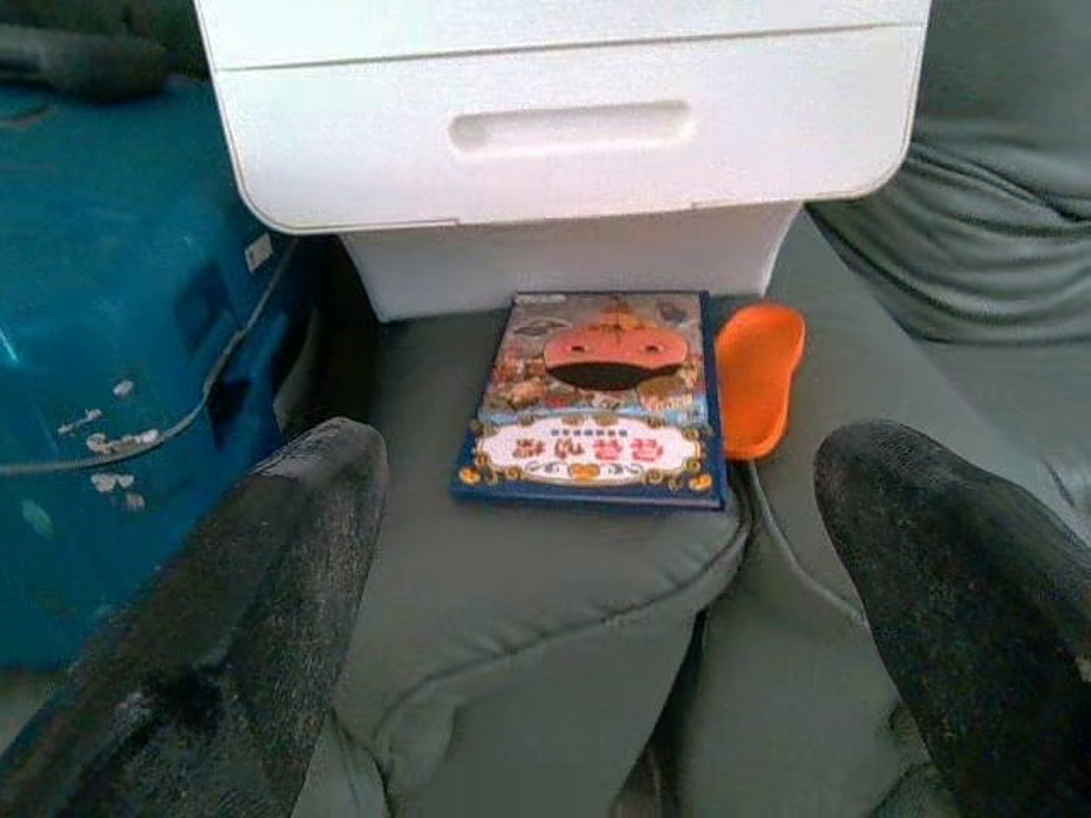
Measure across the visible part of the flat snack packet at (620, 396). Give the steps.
Real size ≈ 13.4 cm
Opposite edges: (484, 390), (716, 401)
Size in the image = √((716 - 484)² + (401 - 390)²) = 232 px
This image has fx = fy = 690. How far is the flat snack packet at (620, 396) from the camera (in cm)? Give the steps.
Depth = focal length · real size / size in the image = 690 · 13.4 / 232 = 39.9 cm
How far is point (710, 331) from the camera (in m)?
0.437
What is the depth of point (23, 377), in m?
0.271
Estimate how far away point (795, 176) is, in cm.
37.4
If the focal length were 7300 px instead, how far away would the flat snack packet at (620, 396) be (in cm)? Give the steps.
Depth = focal length · real size / size in the image = 7300 · 13.4 / 232 = 421.6 cm
